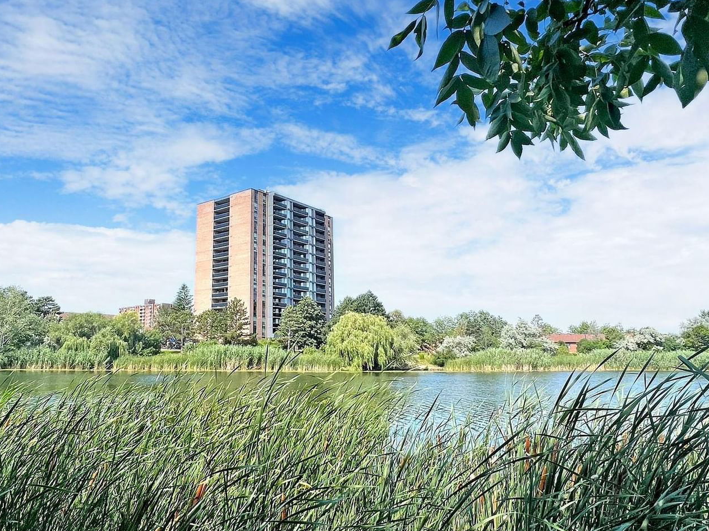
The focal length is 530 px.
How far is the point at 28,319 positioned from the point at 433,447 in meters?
39.3

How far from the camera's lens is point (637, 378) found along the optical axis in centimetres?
208

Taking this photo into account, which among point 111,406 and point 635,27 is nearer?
point 635,27

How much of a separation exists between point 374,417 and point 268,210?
6786 cm

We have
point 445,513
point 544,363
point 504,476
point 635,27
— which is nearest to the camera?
point 635,27

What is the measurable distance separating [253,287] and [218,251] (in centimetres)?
1174

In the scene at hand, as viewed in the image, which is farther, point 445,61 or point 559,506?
point 559,506

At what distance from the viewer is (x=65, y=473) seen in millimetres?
2184

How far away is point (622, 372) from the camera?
189 cm

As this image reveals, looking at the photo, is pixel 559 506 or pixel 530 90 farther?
pixel 530 90

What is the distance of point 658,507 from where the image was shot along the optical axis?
1492mm

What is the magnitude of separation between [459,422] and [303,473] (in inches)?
71.4

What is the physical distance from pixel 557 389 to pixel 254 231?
62.8 metres

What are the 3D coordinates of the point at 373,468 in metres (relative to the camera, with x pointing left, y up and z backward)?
(-0.10, -1.15, -3.05)

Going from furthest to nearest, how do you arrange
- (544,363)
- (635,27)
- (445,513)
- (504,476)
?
(544,363)
(504,476)
(445,513)
(635,27)

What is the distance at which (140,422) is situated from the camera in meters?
3.10

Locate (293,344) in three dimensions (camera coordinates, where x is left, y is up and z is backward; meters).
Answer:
(0.34, -0.43, -2.86)

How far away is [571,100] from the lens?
1690 millimetres

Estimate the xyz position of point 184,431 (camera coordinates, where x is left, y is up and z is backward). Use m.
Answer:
(0.96, -0.93, -2.95)

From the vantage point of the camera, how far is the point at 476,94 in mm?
2076

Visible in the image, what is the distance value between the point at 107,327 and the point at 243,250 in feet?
98.6

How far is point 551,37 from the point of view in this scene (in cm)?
176

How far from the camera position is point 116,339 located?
3203cm
